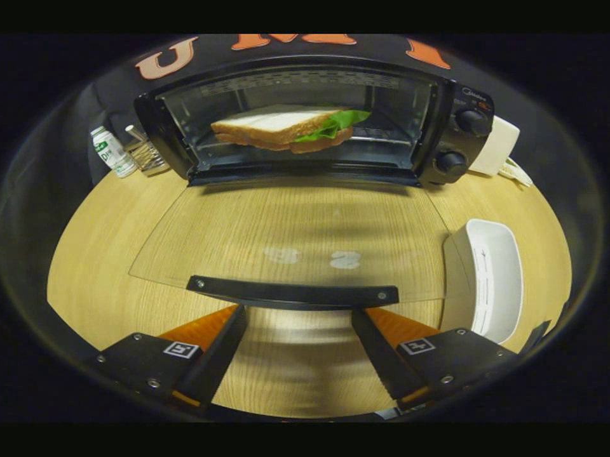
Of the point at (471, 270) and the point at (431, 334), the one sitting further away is the point at (471, 270).
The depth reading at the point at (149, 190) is 0.269 metres.
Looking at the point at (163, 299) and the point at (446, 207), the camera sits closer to the point at (163, 299).
